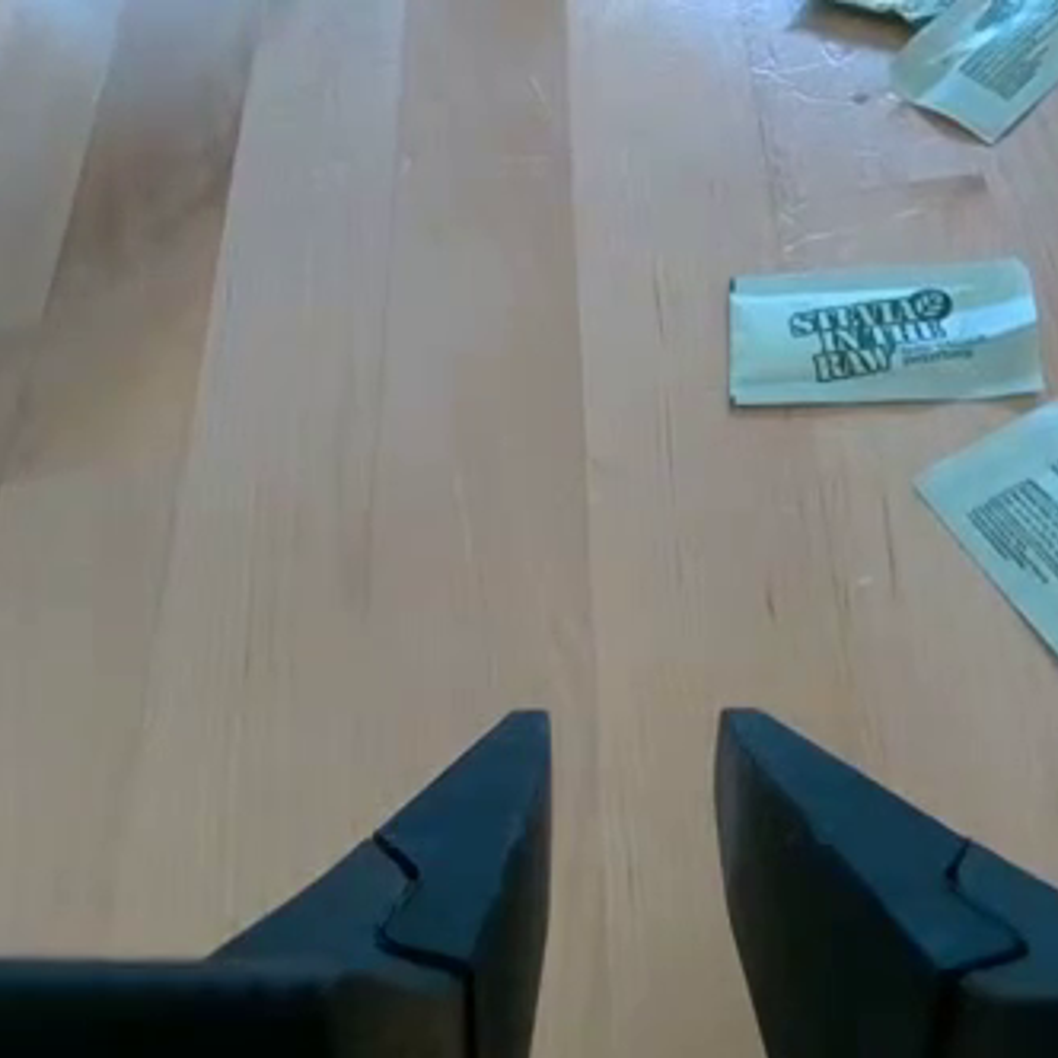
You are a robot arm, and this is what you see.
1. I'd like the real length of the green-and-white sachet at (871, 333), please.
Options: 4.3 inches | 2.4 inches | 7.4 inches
2.4 inches
